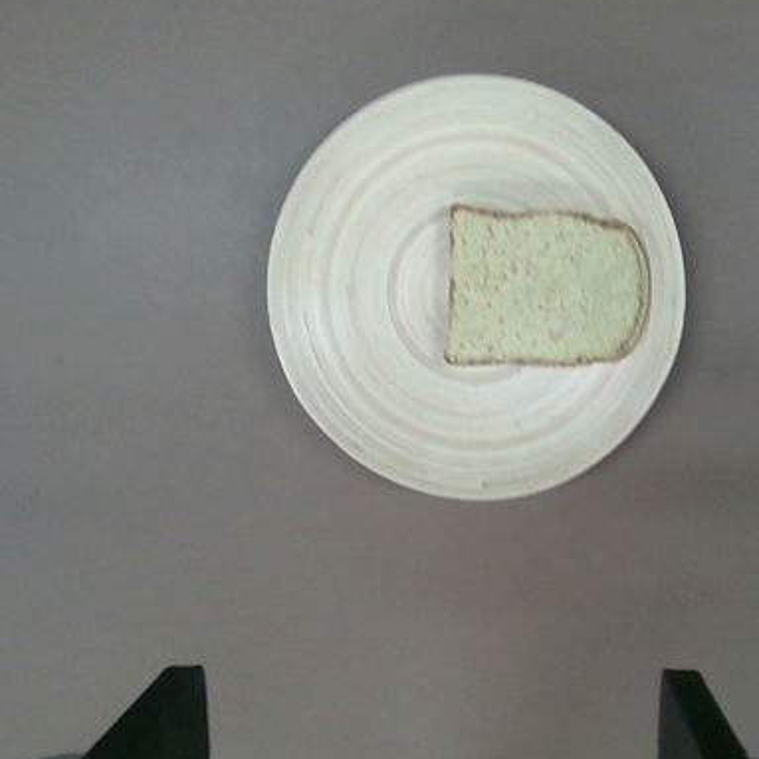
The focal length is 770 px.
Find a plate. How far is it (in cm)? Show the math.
Position in the image: (359, 256)
Opposite edges: (476, 76), (476, 498)
Apparent span = 498 − 76 = 422 px
Physical span ≈ 30.5 cm
Depth = focal length × physical span / apparent span = 770 × 30.5 / 422 = 55.7 cm
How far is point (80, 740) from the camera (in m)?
0.686
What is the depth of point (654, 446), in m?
0.611
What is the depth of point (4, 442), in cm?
63.5
